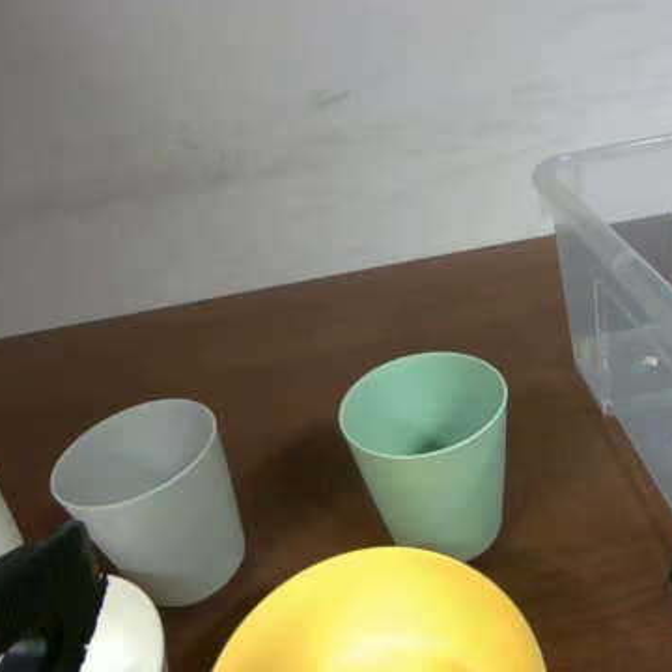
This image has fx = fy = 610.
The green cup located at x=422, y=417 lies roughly 230 millimeters from the fingertips.
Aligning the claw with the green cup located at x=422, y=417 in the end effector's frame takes 16 millimeters to the right and 109 millimeters down.
